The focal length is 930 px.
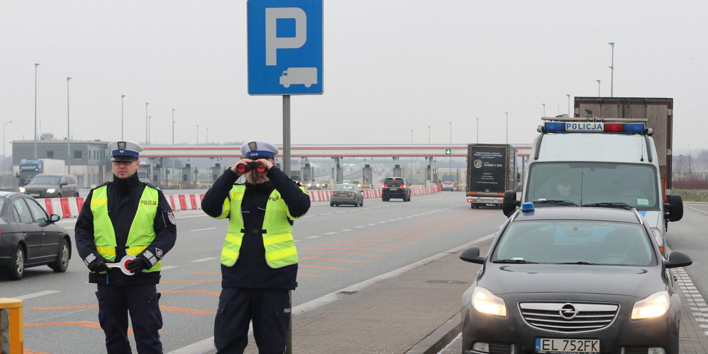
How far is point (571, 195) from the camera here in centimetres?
1261

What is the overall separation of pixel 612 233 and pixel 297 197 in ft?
12.1

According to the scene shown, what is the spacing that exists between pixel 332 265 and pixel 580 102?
6.15 m

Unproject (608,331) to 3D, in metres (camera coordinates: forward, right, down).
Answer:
(6.67, 1.82, 1.10)

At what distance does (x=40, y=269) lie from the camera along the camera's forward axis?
16.1m

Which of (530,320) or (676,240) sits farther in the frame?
(676,240)

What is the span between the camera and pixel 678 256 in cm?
793

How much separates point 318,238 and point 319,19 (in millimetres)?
18182

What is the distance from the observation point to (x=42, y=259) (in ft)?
48.2

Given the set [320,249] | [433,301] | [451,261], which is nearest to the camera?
[433,301]

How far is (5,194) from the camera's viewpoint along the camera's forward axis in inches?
572

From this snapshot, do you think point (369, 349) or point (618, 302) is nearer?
point (618, 302)

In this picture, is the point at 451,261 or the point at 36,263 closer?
the point at 36,263

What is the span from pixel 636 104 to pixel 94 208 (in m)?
14.2

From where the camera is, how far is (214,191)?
568 centimetres

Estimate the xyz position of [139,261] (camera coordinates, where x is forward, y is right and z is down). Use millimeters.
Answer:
(5901, -1357, 537)

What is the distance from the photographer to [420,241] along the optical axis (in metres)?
24.4

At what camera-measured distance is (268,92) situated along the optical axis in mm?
6948

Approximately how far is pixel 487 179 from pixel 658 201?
3784 centimetres

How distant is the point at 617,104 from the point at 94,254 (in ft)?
47.7

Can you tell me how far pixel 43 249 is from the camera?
48.3ft

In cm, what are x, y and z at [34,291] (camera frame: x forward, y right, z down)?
(1278, -438, 157)

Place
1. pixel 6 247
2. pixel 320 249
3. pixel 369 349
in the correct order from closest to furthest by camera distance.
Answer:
pixel 369 349 < pixel 6 247 < pixel 320 249
